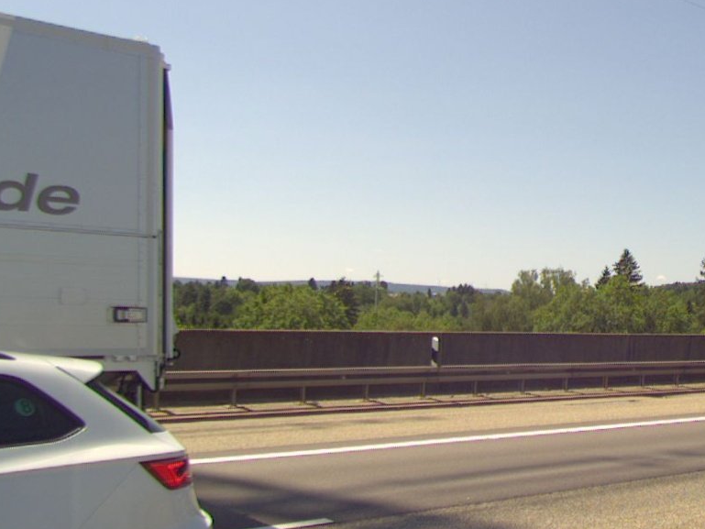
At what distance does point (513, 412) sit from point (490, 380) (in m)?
3.79

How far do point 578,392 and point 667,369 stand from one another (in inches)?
134

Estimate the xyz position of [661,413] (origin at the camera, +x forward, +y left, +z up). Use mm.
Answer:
(15816, -5620, -2615)

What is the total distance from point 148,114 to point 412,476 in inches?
162

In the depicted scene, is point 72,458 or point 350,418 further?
point 350,418

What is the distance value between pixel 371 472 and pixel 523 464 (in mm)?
1808

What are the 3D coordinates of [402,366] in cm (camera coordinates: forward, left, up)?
(1776, -98, -191)

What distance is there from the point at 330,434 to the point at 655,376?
42.4ft

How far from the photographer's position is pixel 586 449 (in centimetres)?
1116

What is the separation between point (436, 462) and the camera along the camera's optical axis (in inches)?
403

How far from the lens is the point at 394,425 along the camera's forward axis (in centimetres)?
1420

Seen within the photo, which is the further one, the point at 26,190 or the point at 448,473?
the point at 448,473

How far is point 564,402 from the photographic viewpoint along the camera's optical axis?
60.3 ft

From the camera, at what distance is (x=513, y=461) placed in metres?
10.0

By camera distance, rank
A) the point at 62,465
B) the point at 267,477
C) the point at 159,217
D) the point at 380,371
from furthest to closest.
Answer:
the point at 380,371
the point at 267,477
the point at 159,217
the point at 62,465

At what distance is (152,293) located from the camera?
7617mm

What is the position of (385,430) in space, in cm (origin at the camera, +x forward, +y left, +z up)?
(1355, -51, -238)

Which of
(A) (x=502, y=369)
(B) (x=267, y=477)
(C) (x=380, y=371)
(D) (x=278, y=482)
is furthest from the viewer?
(A) (x=502, y=369)

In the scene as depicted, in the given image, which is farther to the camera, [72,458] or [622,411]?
[622,411]

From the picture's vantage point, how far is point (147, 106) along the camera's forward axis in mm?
7730

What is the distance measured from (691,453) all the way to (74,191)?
24.3 ft

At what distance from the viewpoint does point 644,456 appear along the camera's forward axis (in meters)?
10.3

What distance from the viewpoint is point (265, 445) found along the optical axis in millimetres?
12100
